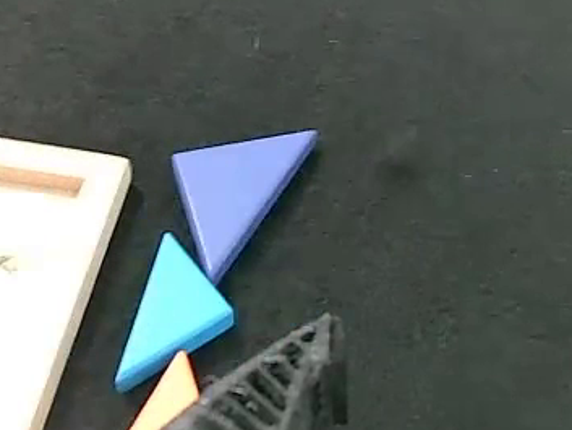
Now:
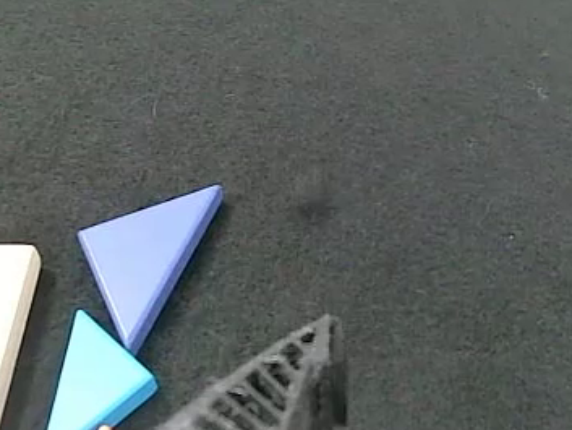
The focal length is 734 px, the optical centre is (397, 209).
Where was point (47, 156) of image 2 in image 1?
[148, 73]
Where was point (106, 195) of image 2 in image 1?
[201, 122]
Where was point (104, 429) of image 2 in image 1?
[181, 354]
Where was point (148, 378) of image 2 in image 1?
[227, 312]
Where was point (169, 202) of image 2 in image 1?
[263, 139]
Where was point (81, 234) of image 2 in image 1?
[175, 157]
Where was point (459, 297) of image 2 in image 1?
[538, 284]
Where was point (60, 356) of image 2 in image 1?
[144, 275]
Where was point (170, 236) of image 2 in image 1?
[260, 173]
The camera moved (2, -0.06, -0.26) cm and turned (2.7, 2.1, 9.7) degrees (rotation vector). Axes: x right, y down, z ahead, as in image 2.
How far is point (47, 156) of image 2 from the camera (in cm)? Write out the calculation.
In image 1: (148, 73)
Lens distortion: small
Without the rotation = (148, 73) rotated by (-2.7, -2.1, -9.7) degrees = (103, 153)
Disparity in x = 103 - 47 = 56 px
Pixels from centre = 103 - 397 = -294 px
Depth = (focal length · move right - pixels from centre · move ahead) / disparity = (734 · 2 - (-294) · (-0.26)) / 56 = (1468 - 76.44) / 56 = 1391.56 / 56 = 24.8 cm
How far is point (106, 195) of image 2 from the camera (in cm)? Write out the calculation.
In image 1: (201, 122)
Lens distortion: small
Without the rotation = (201, 122) rotated by (-2.7, -2.1, -9.7) degrees = (164, 193)
Disparity in x = 164 - 106 = 58 px
Pixels from centre = 164 - 397 = -233 px
Depth = (focal length · move right - pixels from centre · move ahead) / disparity = (734 · 2 - (-233) · (-0.26)) / 58 = (1468 - 60.58) / 58 = 1407.42 / 58 = 24.3 cm
